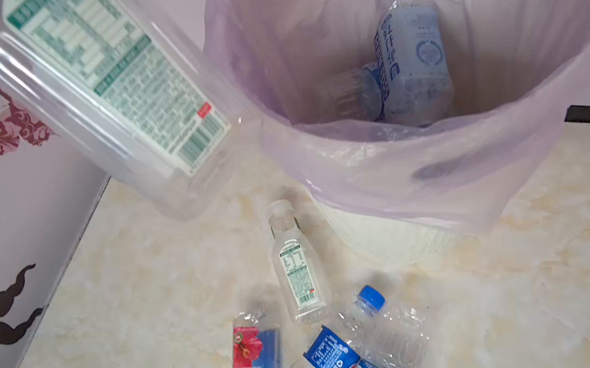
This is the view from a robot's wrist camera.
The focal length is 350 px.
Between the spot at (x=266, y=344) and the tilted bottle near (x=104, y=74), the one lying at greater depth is the spot at (x=266, y=344).
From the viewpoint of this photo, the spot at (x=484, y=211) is 9.4 inches away.
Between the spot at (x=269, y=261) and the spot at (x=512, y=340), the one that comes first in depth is the spot at (x=512, y=340).
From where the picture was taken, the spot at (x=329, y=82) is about 16.9 inches away.
